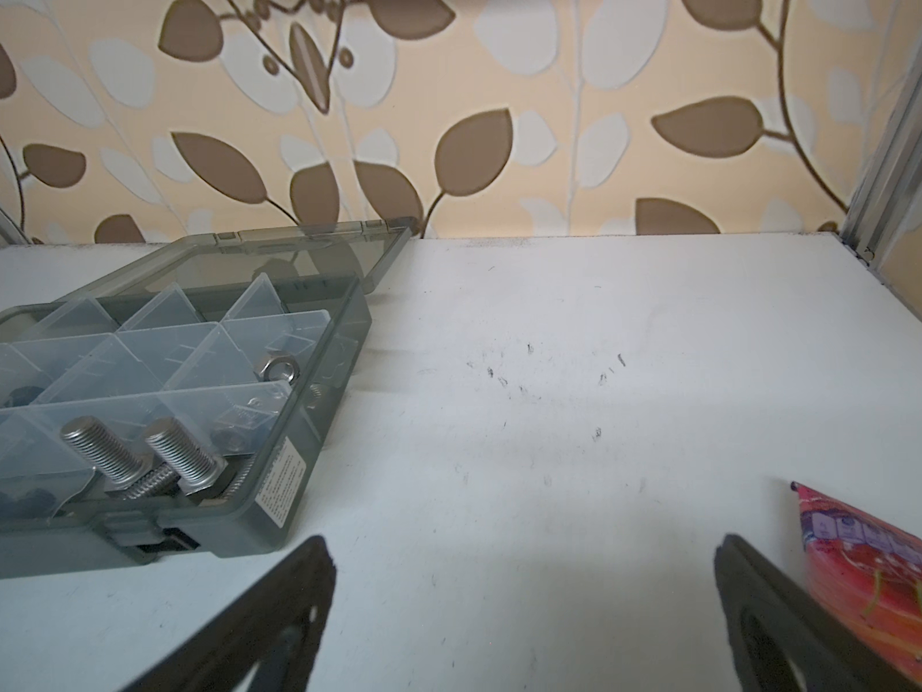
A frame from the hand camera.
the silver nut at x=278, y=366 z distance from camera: 269 millimetres
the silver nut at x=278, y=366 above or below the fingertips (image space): Above
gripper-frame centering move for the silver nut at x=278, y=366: Left: 168 millimetres; down: 46 millimetres
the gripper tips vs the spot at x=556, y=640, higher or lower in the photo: Higher
